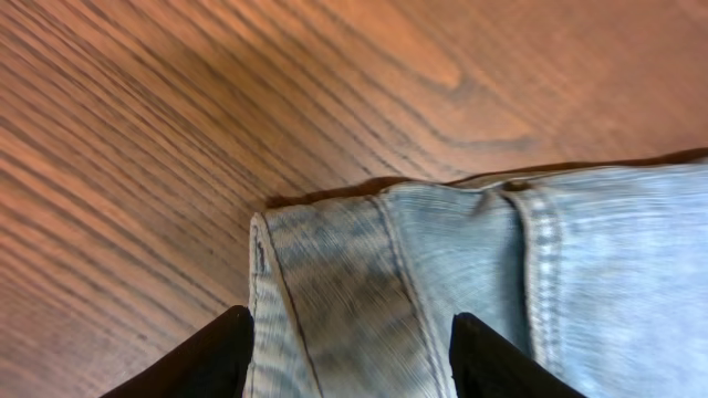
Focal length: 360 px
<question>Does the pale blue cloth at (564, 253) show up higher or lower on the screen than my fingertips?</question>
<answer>In the shot, the pale blue cloth at (564, 253) appears higher than the fingertips.</answer>
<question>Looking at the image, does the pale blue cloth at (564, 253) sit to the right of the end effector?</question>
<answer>yes</answer>
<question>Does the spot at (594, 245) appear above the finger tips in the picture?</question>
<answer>Yes.</answer>
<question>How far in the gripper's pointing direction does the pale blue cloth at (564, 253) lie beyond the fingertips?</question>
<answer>Roughly 6.1 cm ahead of the tips.</answer>
